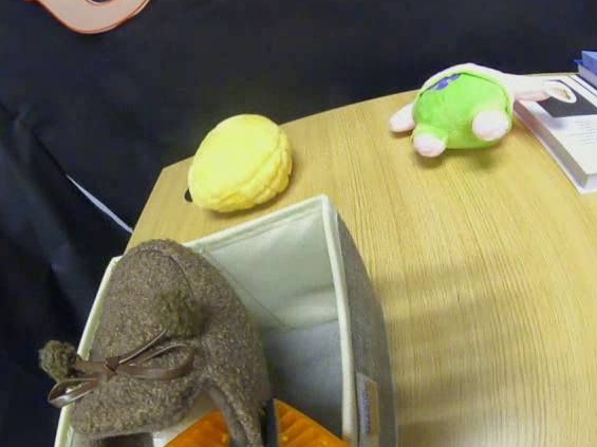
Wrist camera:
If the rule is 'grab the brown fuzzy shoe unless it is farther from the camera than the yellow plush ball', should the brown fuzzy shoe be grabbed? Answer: yes
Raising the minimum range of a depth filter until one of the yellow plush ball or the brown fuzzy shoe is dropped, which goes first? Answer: the brown fuzzy shoe
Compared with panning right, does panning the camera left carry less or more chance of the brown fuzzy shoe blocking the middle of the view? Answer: more
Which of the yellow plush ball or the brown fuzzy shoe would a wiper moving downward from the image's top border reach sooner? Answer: the yellow plush ball
